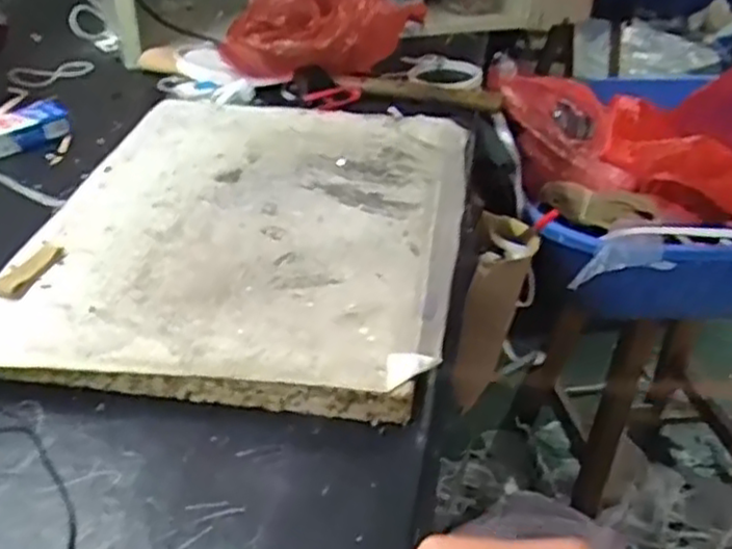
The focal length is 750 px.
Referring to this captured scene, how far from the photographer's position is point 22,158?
734 mm

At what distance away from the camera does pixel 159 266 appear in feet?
1.76

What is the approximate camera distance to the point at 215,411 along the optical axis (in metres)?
0.46

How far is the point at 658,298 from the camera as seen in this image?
0.83 meters

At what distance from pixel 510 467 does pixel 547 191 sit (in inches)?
21.14

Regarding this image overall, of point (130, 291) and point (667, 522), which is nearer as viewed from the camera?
point (130, 291)

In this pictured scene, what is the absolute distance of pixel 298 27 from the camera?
3.137ft

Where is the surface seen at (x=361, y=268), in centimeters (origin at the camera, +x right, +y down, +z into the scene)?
(-0.3, -0.4, 54.3)

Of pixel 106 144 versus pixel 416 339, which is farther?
pixel 106 144

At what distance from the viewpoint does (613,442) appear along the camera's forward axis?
1274mm

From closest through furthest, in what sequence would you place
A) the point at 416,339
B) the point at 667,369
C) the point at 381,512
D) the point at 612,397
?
the point at 381,512, the point at 416,339, the point at 612,397, the point at 667,369

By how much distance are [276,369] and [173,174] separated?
0.917ft

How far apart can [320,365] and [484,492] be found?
0.88m

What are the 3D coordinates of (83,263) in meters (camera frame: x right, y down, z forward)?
(-0.204, -0.008, 0.544)

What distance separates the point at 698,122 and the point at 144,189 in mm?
675

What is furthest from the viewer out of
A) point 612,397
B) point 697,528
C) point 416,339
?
point 612,397

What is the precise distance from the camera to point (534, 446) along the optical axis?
1367 millimetres

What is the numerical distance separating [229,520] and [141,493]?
0.05 m

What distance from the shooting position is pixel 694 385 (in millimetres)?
1450

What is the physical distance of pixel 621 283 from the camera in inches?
31.15

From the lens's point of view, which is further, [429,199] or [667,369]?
[667,369]

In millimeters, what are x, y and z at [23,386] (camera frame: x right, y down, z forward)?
(-215, 70, 471)

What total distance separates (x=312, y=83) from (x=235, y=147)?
193mm
